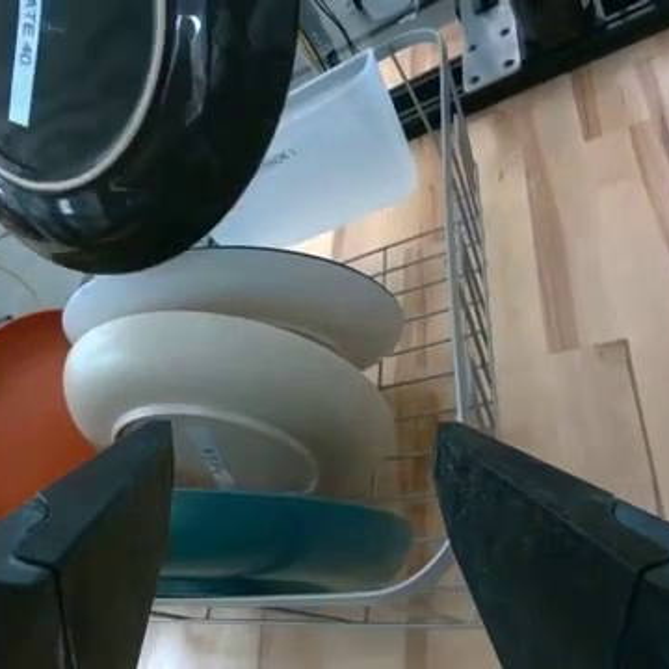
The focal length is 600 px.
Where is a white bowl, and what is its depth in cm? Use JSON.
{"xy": [168, 363], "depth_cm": 28.7}
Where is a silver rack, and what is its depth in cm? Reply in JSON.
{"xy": [428, 266], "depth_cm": 47.0}
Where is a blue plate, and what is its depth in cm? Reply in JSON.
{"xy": [259, 545], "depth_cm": 22.7}
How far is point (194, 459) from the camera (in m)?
0.309
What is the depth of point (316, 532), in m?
0.235
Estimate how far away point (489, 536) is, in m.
0.086
